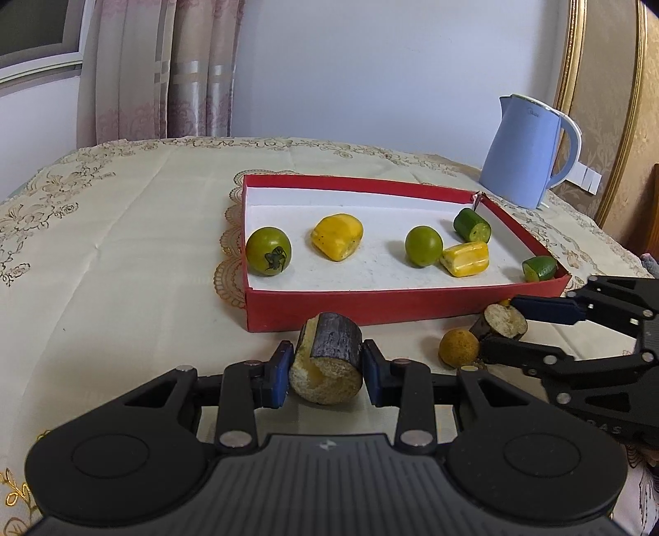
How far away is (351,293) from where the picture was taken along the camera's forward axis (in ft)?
0.588

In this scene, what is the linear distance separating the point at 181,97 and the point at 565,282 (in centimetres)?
96.6

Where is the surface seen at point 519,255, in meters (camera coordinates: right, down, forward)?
(0.233, -0.024, 0.321)

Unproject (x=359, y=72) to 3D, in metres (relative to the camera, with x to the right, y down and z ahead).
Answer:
(0.125, -0.786, 1.003)

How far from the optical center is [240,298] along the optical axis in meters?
0.208

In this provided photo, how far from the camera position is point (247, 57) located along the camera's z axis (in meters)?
1.027

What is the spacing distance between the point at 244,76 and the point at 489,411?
1.396 metres

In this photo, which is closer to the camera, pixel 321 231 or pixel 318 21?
pixel 321 231

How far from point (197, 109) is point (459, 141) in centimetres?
97.0

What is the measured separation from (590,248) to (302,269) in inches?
23.57

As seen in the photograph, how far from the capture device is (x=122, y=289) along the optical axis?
0.190 meters

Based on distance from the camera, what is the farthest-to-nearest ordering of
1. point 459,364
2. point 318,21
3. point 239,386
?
point 318,21 > point 459,364 > point 239,386

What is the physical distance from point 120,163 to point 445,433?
1.784 ft

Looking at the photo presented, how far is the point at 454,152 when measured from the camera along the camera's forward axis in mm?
1109

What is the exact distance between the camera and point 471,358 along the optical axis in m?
0.174

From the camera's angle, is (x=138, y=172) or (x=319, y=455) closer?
(x=319, y=455)

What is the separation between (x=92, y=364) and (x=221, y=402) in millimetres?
129

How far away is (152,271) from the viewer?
8.35 inches

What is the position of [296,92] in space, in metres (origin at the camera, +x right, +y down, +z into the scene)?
(-0.125, -0.743, 1.092)

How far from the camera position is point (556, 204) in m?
0.674

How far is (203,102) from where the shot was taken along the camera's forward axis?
31.16 inches

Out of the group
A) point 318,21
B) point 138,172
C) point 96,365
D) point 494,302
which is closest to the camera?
point 96,365

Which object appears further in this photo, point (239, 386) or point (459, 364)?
point (459, 364)
